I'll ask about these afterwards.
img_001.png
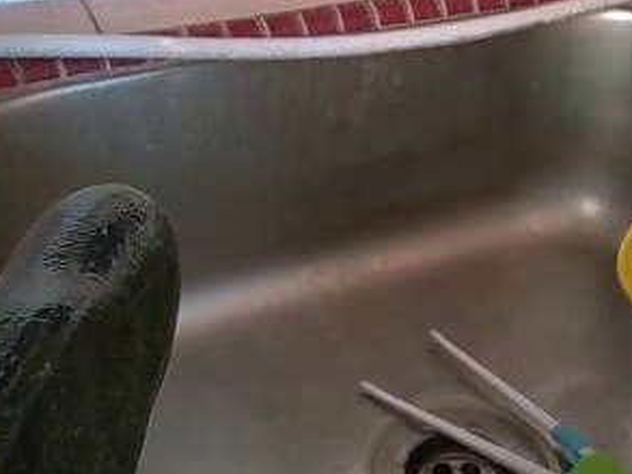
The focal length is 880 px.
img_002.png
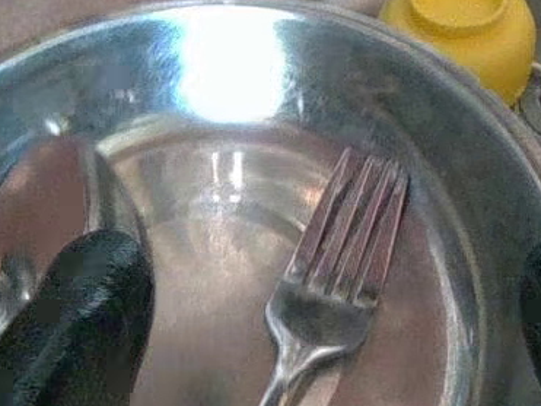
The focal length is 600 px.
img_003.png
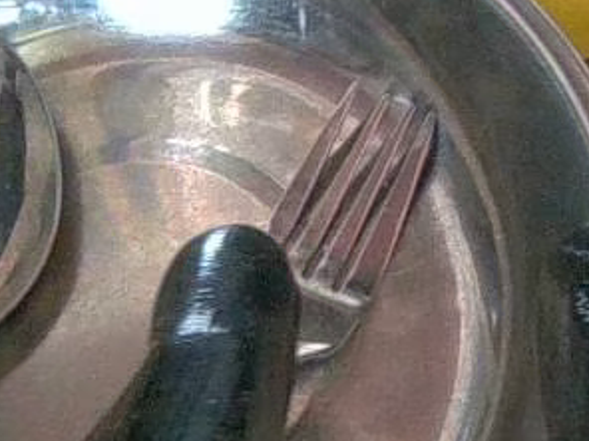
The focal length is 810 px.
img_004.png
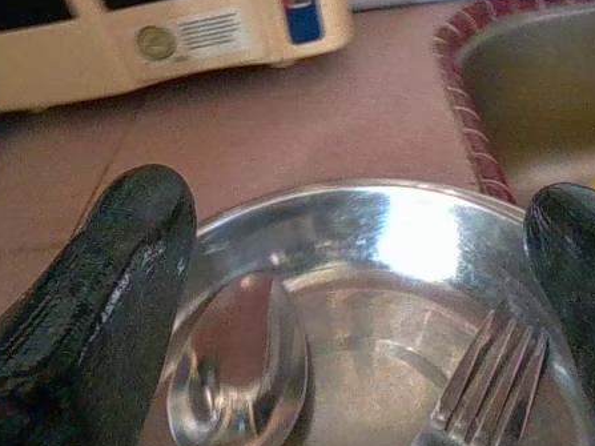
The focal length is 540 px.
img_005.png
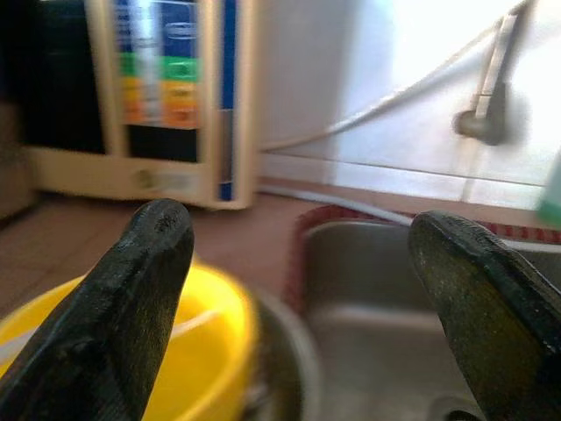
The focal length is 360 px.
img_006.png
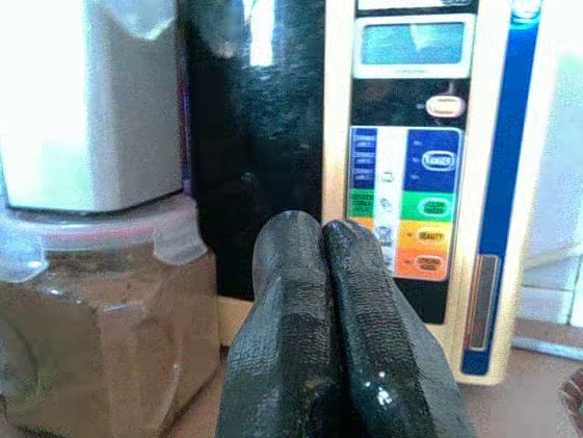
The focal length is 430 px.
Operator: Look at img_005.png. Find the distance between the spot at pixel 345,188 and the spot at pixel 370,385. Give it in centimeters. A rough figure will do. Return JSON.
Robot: {"result_cm": 25}
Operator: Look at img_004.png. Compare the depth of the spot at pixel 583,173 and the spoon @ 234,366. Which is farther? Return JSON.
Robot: {"result": "spot at pixel 583,173"}
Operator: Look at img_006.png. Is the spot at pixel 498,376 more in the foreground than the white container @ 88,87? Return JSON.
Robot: {"result": false}
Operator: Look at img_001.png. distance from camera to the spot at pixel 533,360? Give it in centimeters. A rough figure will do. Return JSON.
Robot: {"result_cm": 45}
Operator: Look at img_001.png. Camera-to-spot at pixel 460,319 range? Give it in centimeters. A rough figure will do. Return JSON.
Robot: {"result_cm": 47}
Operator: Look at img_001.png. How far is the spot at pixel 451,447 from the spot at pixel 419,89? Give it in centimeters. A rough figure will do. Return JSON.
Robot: {"result_cm": 18}
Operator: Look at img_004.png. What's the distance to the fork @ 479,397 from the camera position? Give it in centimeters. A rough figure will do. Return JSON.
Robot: {"result_cm": 16}
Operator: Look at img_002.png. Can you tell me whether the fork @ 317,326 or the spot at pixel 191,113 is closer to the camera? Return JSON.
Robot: {"result": "fork @ 317,326"}
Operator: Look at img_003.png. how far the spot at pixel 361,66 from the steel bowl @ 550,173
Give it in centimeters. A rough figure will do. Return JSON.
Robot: {"result_cm": 5}
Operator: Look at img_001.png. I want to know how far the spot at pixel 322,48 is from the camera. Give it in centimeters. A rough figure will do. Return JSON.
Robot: {"result_cm": 41}
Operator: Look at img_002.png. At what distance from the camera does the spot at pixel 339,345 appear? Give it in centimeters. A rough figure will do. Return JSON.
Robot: {"result_cm": 14}
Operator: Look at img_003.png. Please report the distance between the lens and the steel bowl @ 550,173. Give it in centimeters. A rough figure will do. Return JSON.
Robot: {"result_cm": 13}
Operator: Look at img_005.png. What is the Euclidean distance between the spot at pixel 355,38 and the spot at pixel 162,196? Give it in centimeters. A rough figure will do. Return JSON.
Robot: {"result_cm": 30}
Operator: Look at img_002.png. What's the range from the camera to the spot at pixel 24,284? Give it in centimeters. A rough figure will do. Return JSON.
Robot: {"result_cm": 15}
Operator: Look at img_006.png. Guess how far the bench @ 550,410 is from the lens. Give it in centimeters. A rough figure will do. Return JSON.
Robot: {"result_cm": 30}
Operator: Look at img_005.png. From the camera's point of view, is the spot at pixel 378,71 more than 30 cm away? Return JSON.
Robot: {"result": true}
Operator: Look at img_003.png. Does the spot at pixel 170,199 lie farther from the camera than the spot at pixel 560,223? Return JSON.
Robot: {"result": true}
